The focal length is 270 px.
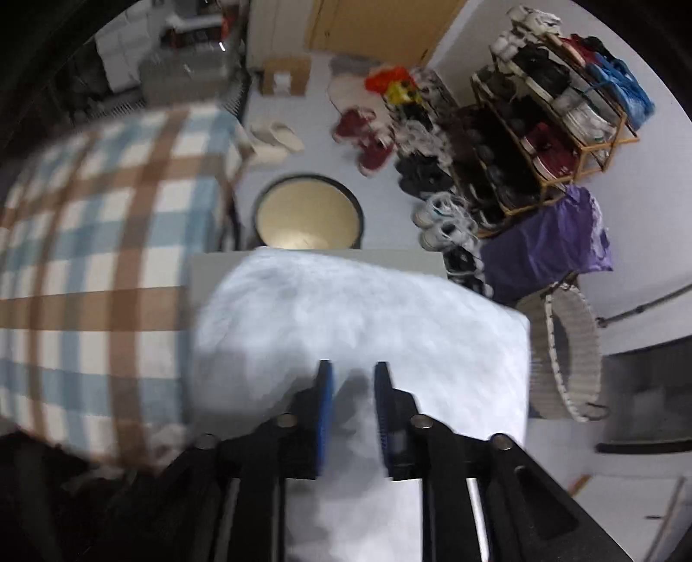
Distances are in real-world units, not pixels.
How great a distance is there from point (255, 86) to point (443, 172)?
1.00m

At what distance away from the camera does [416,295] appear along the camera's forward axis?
0.494 ft

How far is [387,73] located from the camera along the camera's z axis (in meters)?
1.09

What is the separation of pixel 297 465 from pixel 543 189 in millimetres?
898

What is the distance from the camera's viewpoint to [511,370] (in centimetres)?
14.0

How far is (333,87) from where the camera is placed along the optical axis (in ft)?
3.55

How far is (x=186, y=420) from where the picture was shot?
25.0 cm

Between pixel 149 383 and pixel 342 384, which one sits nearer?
pixel 342 384

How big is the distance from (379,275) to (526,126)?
0.90 metres

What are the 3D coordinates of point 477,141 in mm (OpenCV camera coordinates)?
(476, -603, 811)

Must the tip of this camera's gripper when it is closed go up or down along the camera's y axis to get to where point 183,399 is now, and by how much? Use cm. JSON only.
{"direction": "down", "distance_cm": 8.4}

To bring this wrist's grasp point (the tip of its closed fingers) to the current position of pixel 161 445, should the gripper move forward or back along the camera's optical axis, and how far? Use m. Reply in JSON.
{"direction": "forward", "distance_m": 0.100}

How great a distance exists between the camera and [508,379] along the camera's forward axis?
13.8cm

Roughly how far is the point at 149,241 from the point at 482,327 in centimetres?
41.1

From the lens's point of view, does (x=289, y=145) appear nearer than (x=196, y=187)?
No

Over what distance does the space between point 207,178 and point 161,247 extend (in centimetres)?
13.4

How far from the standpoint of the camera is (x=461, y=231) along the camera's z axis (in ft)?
2.72

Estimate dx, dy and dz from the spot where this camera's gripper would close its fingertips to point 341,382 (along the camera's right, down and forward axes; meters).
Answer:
(-0.007, 0.005, -0.003)

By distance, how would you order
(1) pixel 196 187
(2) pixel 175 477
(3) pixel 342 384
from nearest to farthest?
(2) pixel 175 477, (3) pixel 342 384, (1) pixel 196 187

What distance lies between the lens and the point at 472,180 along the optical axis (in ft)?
2.98

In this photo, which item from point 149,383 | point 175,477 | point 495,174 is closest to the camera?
point 175,477

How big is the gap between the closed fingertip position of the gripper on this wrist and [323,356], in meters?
0.02

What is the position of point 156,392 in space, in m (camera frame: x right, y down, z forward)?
(-0.240, 0.115, 0.245)

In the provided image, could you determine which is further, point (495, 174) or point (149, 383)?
point (495, 174)

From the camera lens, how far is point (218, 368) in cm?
12.4

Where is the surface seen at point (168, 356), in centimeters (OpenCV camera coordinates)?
(-22.7, 7.1, 26.5)

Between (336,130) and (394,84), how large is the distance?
1.779 feet
